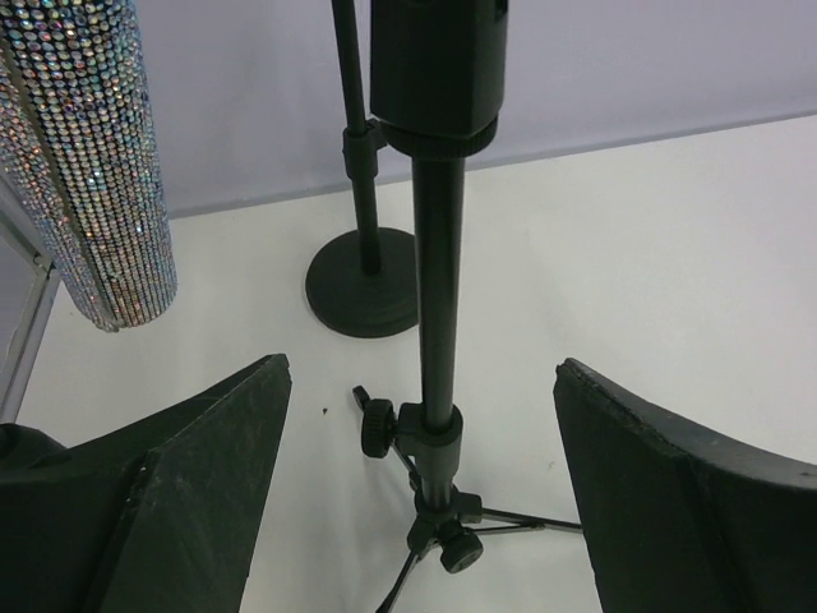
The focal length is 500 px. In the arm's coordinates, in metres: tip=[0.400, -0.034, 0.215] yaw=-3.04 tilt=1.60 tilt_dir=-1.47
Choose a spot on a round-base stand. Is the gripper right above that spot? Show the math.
Round-base stand: at (364, 287)
Going straight down, the gripper lands at: (418, 371)
Error right in the image ≈ -0.054 m
Error up in the image ≈ 0.197 m
Image right, in the arm's axes = (cos(yaw), sin(yaw)) = (cos(-3.04), sin(-3.04)) = (-0.995, -0.101)
Image up, in the arm's axes = (-sin(yaw), cos(yaw)) = (0.101, -0.995)
Move = error right × image right + error up × image up = -0.054 × (-0.995, -0.101) + 0.197 × (0.101, -0.995) = (0.074, -0.191) m
Target = tip + move = (0.400, -0.034) + (0.074, -0.191) = (0.474, -0.225) m
Distance to move = √(0.074² + (-0.191)²) = 0.205 m
Lined up (within 0.02 m)? 0.205 ≥ 0.02, so no
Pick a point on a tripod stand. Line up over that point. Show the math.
Tripod stand: at (437, 294)
Going straight down, the gripper lands at: (418, 371)
Error right in the image ≈ 0.006 m
Error up in the image ≈ -0.004 m
Image right, in the arm's axes = (cos(yaw), sin(yaw)) = (cos(-3.04), sin(-3.04)) = (-0.995, -0.101)
Image up, in the arm's axes = (-sin(yaw), cos(yaw)) = (0.101, -0.995)
Move = error right × image right + error up × image up = 0.006 × (-0.995, -0.101) + (-0.004) × (0.101, -0.995) = (-0.006, 0.003) m
Target = tip + move = (0.400, -0.034) + (-0.006, 0.003) = (0.394, -0.031) m
Distance to move = √((-0.006)² + 0.003²) = 0.007 m
Lined up to begin with (within 0.02 m)? 0.007 < 0.02, so yes
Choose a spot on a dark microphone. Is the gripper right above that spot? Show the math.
Dark microphone: at (437, 58)
Going straight down, the gripper lands at: (418, 371)
Error right in the image ≈ 0.007 m
Error up in the image ≈ -0.012 m (measured in the arm's xy plane; from this camera angle, the point appears above the landing spot)
Image right, in the arm's axes = (cos(yaw), sin(yaw)) = (cos(-3.04), sin(-3.04)) = (-0.995, -0.101)
Image up, in the arm's axes = (-sin(yaw), cos(yaw)) = (0.101, -0.995)
Move = error right × image right + error up × image up = 0.007 × (-0.995, -0.101) + (-0.012) × (0.101, -0.995) = (-0.008, 0.011) m
Target = tip + move = (0.400, -0.034) + (-0.008, 0.011) = (0.392, -0.023) m
Distance to move = √((-0.008)² + 0.011²) = 0.014 m
Lined up (within 0.02 m)? 0.014 < 0.02, so yes
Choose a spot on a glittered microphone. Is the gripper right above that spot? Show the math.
Glittered microphone: at (96, 153)
Going straight down, the gripper lands at: (418, 371)
Error right in the image ≈ -0.079 m
Error up in the image ≈ 0.025 m
Image right, in the arm's axes = (cos(yaw), sin(yaw)) = (cos(-3.04), sin(-3.04)) = (-0.995, -0.101)
Image up, in the arm's axes = (-sin(yaw), cos(yaw)) = (0.101, -0.995)
Move = error right × image right + error up × image up = -0.079 × (-0.995, -0.101) + 0.025 × (0.101, -0.995) = (0.081, -0.017) m
Target = tip + move = (0.400, -0.034) + (0.081, -0.017) = (0.481, -0.051) m
Distance to move = √(0.081² + (-0.017)²) = 0.083 m
Lined up (within 0.02 m)? 0.083 ≥ 0.02, so no
